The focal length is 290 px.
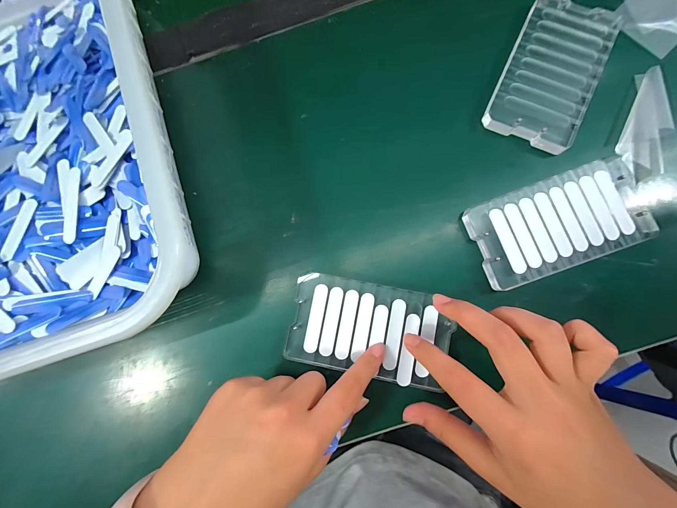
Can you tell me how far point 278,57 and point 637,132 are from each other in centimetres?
30.6

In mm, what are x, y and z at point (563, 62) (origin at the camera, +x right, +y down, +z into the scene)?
(181, -154, 234)

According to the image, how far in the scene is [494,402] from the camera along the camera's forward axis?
15.6 centimetres

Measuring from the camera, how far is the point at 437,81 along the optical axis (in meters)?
0.256

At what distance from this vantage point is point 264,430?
0.510ft

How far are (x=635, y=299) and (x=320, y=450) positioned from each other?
25.7cm

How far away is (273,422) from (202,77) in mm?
293

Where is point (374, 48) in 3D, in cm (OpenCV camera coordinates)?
(3.3, -18.6, 26.3)

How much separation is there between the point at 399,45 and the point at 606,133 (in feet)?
0.617

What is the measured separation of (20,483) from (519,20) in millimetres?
558

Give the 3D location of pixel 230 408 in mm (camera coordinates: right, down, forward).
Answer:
(-62, 89, 168)

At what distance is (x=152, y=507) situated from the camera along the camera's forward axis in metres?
0.154

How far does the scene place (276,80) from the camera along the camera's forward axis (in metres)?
0.259

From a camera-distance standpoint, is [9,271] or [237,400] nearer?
[237,400]

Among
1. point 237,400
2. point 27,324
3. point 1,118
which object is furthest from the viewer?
point 1,118

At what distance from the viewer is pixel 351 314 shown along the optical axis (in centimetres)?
22.1

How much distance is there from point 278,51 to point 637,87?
0.301 metres

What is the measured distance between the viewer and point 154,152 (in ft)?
0.551

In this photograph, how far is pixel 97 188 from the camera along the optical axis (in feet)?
0.758

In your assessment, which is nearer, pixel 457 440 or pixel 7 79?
pixel 457 440

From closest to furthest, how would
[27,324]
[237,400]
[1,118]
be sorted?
[237,400], [27,324], [1,118]

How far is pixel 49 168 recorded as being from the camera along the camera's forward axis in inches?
9.42
